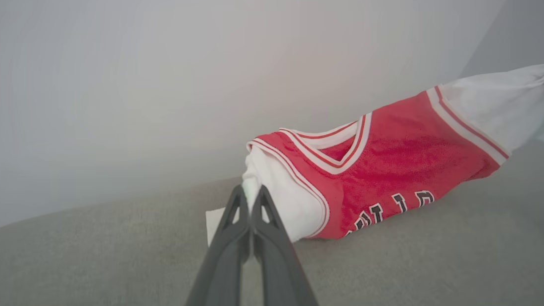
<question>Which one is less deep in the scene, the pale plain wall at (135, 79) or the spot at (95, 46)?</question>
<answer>the spot at (95, 46)</answer>
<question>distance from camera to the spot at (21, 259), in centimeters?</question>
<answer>24.0 centimeters</answer>
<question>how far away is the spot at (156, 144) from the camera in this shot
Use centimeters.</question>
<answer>38.6 centimeters</answer>
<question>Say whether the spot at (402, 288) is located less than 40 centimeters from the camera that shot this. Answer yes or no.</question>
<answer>yes</answer>
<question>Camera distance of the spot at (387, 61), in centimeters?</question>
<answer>44.7 centimeters</answer>
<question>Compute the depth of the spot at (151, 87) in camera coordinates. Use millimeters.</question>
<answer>324 millimeters</answer>
